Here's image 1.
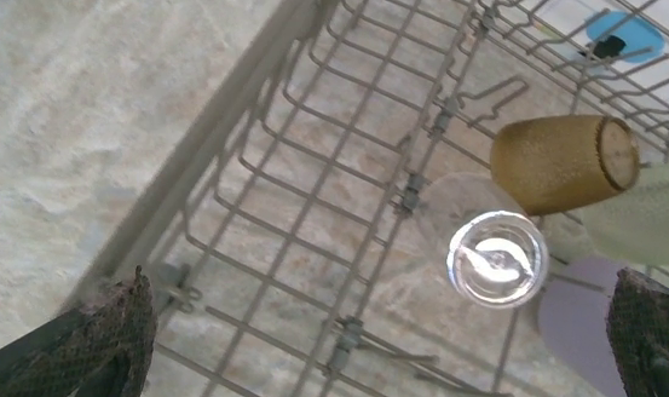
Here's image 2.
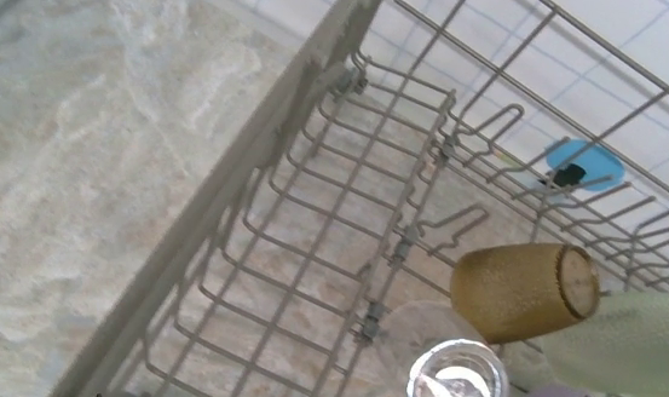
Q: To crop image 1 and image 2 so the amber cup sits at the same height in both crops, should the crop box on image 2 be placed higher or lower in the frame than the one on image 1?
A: lower
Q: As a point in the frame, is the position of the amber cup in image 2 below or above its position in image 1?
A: below
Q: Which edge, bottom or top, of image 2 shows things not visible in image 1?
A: top
